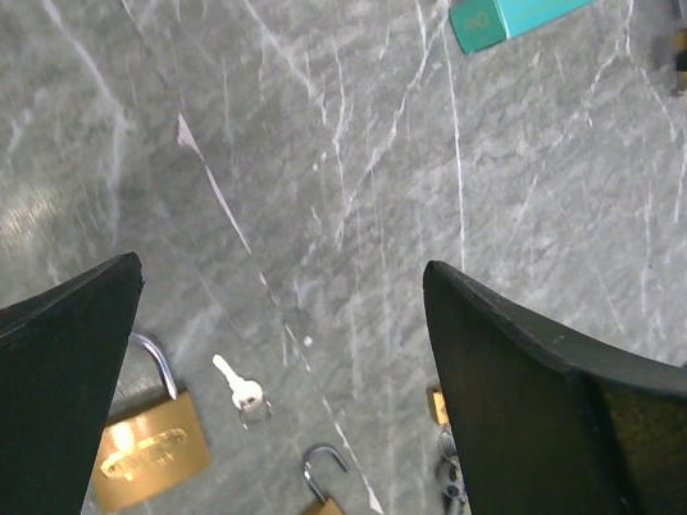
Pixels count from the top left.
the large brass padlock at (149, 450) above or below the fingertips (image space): below
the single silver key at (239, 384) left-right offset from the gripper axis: left by 3.6 centimetres
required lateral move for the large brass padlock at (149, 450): left
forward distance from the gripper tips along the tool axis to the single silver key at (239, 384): 4.0 centimetres
